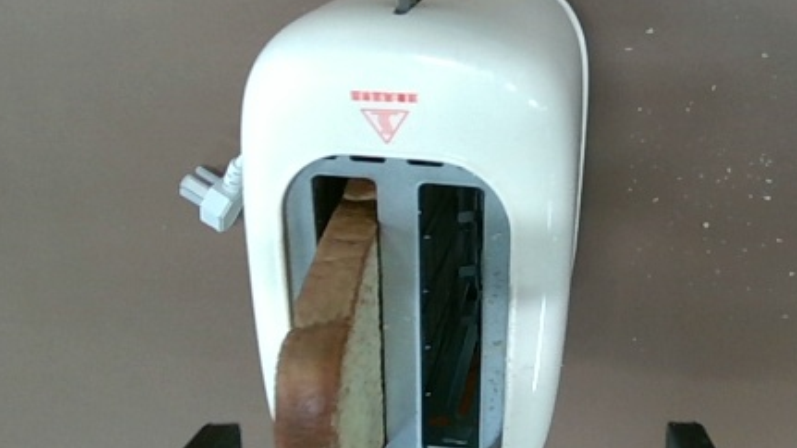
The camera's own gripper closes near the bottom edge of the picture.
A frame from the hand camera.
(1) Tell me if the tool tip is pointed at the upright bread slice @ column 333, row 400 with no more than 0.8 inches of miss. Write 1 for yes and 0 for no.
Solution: 0
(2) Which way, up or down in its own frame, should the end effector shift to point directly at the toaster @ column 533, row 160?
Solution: up
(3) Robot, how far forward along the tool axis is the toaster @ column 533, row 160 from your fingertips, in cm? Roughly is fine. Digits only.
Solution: 10
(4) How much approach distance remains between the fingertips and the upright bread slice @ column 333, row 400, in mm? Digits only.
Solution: 56
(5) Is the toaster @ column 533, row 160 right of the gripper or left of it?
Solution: right
